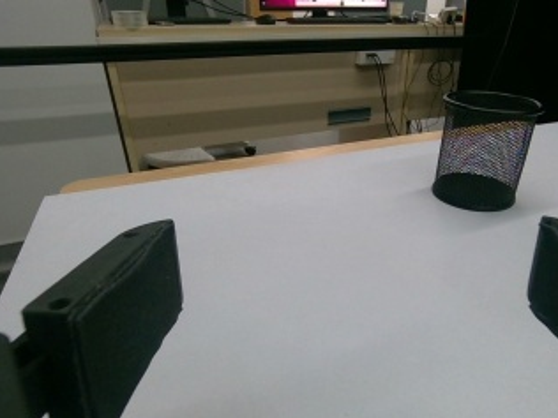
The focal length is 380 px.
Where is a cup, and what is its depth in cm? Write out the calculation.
Location: (490, 119)
Edge pixels: (441, 146), (525, 156)
Apparent span = sqrt((525 - 441)**2 + (156 - 146)**2) = 85 px
Actual span ~ 7.5 cm
Depth = focal length * actual span / apparent span = 380 * 7.5 / 85 = 33.5 cm
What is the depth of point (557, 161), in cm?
49.5
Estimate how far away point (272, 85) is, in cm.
148.5
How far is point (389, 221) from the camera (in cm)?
35.2
